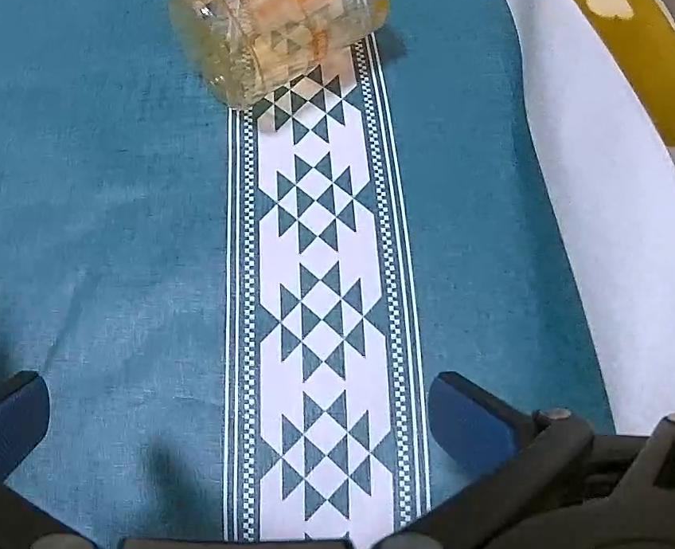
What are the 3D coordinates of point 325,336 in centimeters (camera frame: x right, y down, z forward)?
(-0.4, 2.2, 21.3)

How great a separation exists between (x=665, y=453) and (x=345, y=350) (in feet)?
0.46

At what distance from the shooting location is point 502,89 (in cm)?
25.2

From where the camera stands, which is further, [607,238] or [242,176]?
[242,176]

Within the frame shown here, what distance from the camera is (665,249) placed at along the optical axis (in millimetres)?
161

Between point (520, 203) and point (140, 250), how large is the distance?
0.15m

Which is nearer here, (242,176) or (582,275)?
(582,275)

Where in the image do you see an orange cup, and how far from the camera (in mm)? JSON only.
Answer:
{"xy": [281, 7], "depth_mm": 209}

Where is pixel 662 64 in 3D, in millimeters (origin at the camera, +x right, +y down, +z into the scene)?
(279, -165, 420)

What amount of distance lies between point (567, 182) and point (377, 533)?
132 mm

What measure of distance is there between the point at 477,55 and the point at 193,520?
230mm

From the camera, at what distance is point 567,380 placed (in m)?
0.20

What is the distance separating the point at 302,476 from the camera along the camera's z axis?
0.19 metres

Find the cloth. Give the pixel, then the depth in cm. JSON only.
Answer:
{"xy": [66, 160], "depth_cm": 24.2}

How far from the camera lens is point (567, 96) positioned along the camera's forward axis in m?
0.19

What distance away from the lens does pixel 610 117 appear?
7.09 inches

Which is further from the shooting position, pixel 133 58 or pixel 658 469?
pixel 133 58

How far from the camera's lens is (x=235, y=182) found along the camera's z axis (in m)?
0.24

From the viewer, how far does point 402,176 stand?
23.8cm
